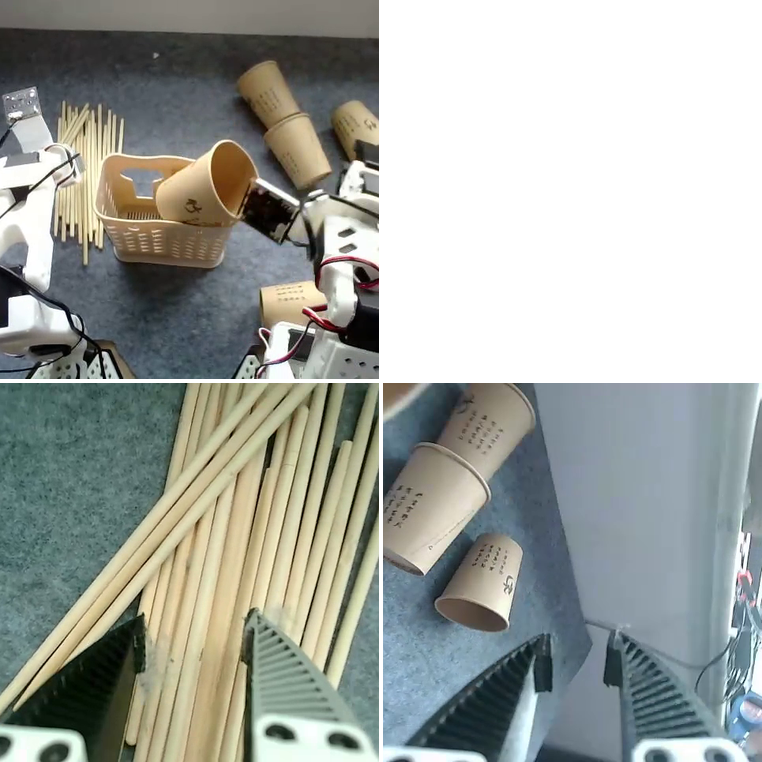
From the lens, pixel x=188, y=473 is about 136 millimeters away.
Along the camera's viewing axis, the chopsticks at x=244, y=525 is 143 millimeters out.
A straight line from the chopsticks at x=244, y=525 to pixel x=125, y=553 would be 48 millimeters long.
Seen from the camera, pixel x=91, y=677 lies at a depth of 98 millimeters.
